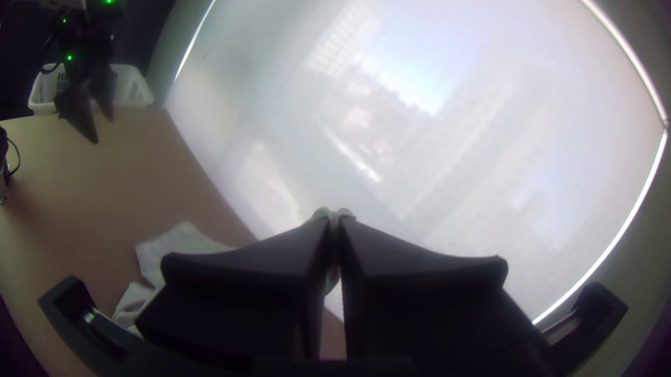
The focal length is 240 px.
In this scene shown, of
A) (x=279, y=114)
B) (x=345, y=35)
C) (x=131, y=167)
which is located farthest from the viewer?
(x=279, y=114)

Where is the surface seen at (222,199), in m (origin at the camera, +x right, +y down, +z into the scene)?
(-0.323, 0.112, 0.626)

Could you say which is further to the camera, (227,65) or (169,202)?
(227,65)

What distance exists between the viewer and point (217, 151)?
945 mm

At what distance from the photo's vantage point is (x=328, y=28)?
67.8 cm

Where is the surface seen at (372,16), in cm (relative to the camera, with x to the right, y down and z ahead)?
(10.7, -42.8, 61.9)

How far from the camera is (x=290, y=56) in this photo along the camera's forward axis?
2.445 ft

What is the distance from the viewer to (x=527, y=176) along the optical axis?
0.485 metres

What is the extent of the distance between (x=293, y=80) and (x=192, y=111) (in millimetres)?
606

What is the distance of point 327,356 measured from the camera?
0.405 metres

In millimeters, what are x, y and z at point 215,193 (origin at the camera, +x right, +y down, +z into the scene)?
(-345, 97, 623)

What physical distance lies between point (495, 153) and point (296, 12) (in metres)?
0.769

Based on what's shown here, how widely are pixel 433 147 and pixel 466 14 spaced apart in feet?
1.305

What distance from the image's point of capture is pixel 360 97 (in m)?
0.667

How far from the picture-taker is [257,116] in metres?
0.830

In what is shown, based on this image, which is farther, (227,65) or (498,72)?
(227,65)

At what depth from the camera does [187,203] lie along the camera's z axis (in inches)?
20.88

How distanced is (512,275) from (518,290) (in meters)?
0.071

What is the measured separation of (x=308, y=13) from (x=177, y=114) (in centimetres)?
87.4

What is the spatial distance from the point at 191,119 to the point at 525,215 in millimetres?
1367

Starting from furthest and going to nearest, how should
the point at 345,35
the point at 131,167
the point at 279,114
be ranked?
1. the point at 279,114
2. the point at 345,35
3. the point at 131,167

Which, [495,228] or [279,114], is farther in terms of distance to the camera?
[279,114]

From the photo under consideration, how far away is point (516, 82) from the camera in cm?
47.3
